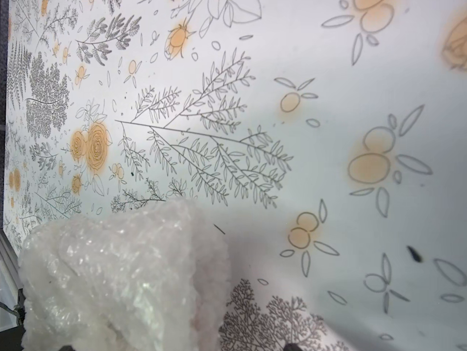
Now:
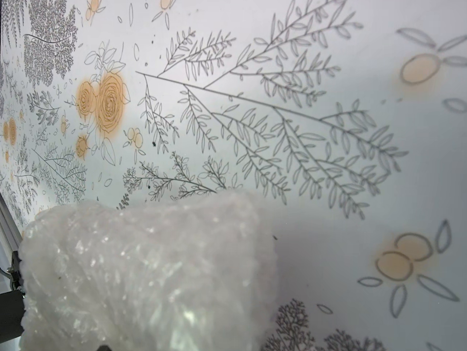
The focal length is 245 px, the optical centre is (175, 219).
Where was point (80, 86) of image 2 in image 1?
[73, 135]
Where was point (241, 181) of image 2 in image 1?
[195, 193]
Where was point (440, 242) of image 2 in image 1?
[321, 215]
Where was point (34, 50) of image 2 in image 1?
[35, 111]
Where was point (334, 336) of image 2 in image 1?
[272, 302]
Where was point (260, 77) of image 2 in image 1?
[199, 116]
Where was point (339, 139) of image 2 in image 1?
[253, 153]
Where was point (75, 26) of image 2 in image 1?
[67, 90]
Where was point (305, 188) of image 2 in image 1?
[238, 191]
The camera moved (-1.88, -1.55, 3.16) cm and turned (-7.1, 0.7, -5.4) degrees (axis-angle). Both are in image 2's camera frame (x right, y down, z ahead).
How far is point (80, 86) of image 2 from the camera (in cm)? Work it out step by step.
Match in image 1: (73, 135)
Lens distortion: small, but non-square pixels can throw off triangulation
Estimated depth ≈ 22.2 cm
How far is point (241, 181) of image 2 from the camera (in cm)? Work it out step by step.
Match in image 1: (195, 193)
Lens distortion: small
Corrected for the turn = (195, 193) rotated by (7.1, -0.7, 5.4) degrees = (196, 164)
Parallax in x = 196 - 241 = -45 px
Pixels from centre = 196 - 175 = 21 px
Depth = (focal length * move right - pixels from centre * move ahead) / parallax = (245 * (-1.88) - 21 * 3.16) / (-45) = (-460.6 - 66.36) / (-45) = -526.96 / (-45) = 11.7 cm
